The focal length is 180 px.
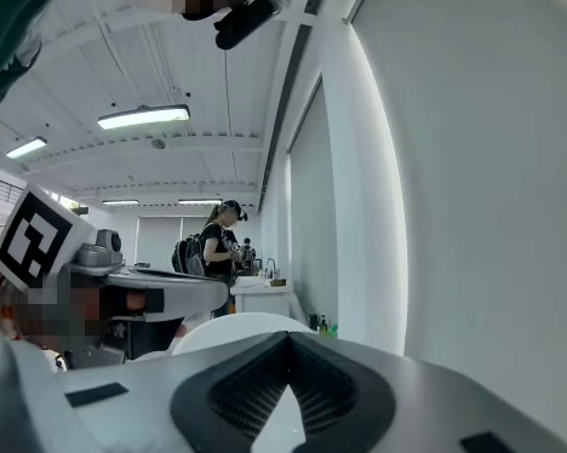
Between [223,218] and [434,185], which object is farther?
[223,218]

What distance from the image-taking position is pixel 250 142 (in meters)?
2.855

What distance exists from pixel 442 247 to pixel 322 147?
49.98 inches

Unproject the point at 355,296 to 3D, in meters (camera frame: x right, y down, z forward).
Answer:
(0.267, 0.258, 0.624)

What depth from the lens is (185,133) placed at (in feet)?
8.601

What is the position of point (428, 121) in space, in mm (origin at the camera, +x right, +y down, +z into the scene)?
(487, -365, 479)

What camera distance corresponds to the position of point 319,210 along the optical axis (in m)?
1.521

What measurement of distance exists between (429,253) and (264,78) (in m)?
2.292

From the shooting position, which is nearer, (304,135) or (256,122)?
(304,135)

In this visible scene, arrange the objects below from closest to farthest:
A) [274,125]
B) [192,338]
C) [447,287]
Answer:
[447,287]
[192,338]
[274,125]

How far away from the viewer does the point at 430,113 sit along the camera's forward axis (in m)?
0.464

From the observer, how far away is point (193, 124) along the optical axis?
2421 mm

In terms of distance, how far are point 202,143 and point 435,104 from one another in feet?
9.962

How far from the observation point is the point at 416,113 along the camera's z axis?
0.526 metres

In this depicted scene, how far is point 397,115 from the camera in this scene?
0.616 meters

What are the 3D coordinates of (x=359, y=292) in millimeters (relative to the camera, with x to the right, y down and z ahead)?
(272, 237, 604)

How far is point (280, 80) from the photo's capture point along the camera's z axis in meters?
1.608

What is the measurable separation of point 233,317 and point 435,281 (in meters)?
1.054

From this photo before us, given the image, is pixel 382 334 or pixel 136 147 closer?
pixel 382 334

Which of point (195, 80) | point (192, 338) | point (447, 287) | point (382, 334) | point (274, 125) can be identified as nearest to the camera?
point (447, 287)

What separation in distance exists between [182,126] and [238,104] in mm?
978

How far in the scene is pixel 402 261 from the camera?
0.594m

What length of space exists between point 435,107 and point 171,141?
3.340 metres
